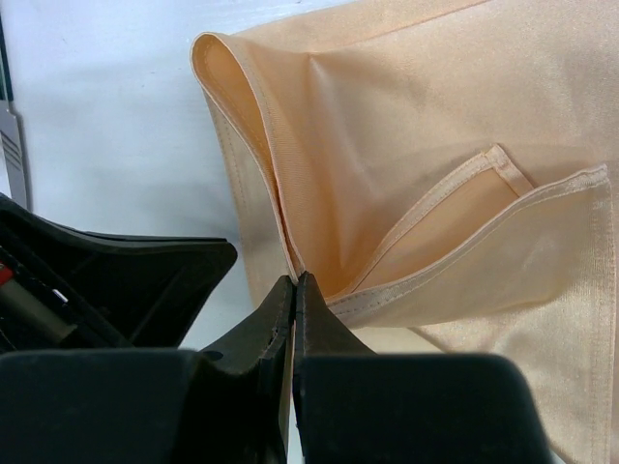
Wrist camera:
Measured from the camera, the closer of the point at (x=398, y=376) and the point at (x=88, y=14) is the point at (x=398, y=376).
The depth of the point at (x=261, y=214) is 23.5 cm.
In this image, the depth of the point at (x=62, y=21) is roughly 23.3 cm.
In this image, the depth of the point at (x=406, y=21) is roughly 17.6 cm.
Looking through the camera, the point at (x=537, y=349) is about 20.1 cm away.
